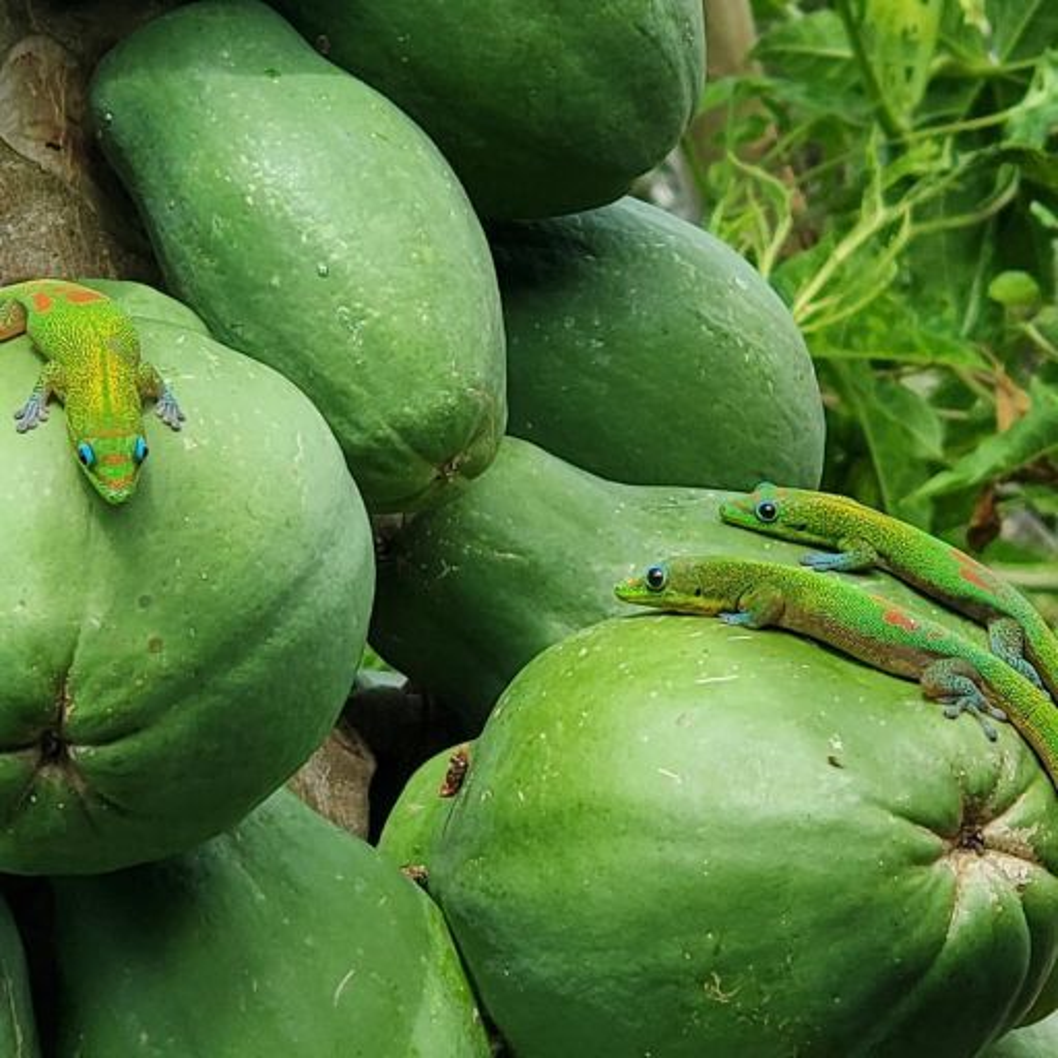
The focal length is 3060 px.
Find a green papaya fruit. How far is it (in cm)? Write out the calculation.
Pixel: (540, 571)
Edges: (375, 608), (978, 629)
Size in the image = √((978 - 375)² + (629 - 608)²) = 603 px
True size ≈ 12.5 cm
Distance = focal length · true size / size in the image = 3060 · 12.5 / 603 = 63.4 cm
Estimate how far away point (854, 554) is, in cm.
63.9
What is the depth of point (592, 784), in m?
0.56
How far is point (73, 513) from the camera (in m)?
0.51
